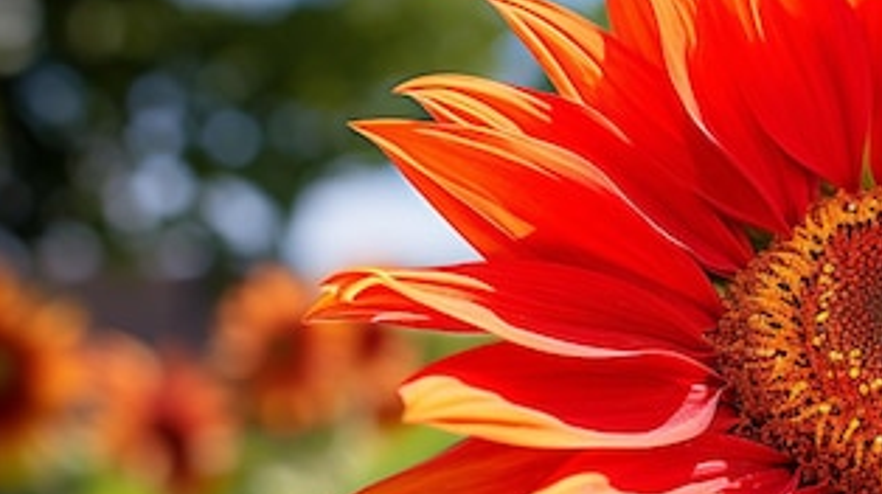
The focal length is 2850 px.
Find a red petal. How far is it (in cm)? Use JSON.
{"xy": [526, 307], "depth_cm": 37.6}
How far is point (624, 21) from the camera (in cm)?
39.6
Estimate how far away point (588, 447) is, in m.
0.364
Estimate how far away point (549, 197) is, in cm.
38.3
